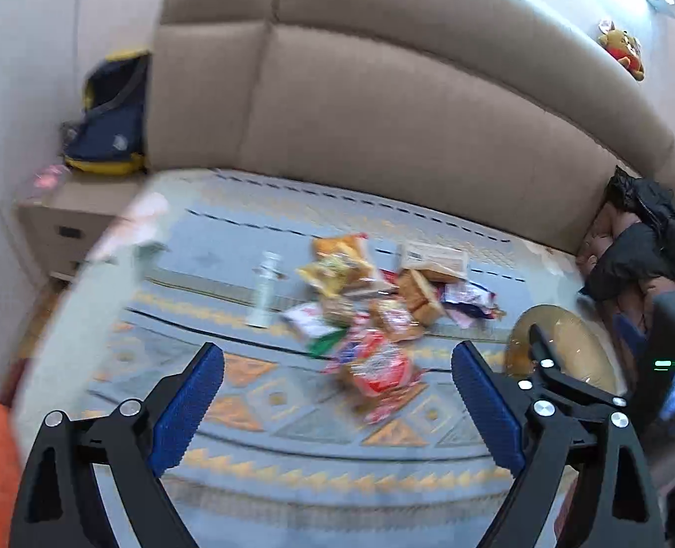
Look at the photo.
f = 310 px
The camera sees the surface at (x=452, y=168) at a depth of 59.5 cm.
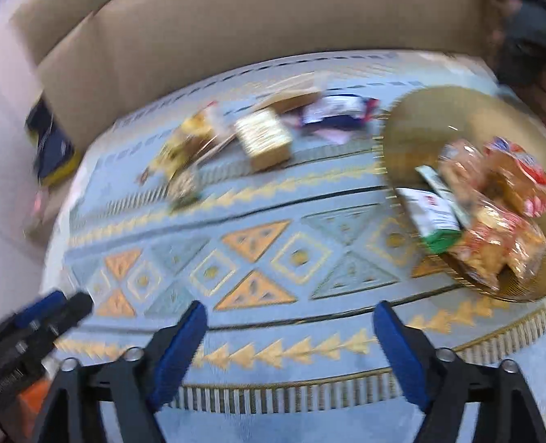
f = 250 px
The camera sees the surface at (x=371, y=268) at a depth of 22.5 cm.
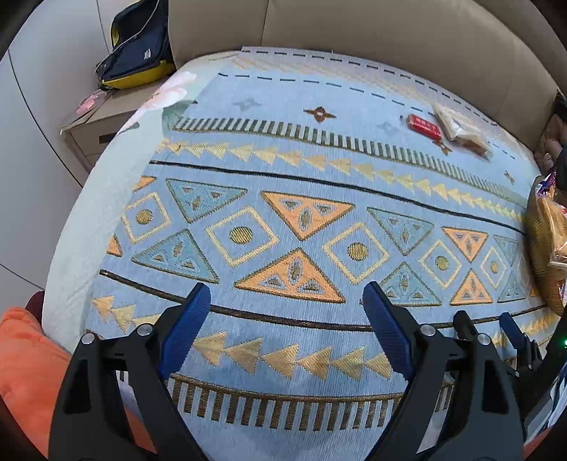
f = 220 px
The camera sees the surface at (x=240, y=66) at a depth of 33.2 cm.
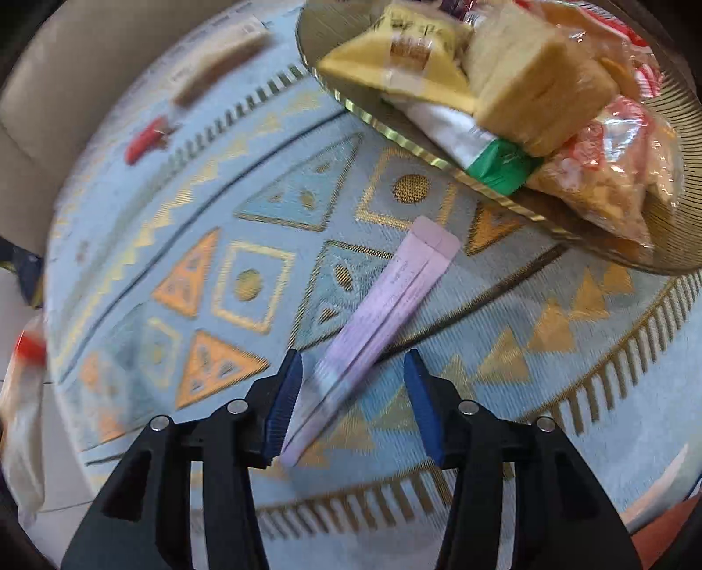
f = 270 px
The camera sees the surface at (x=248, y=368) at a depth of 14.7 cm.
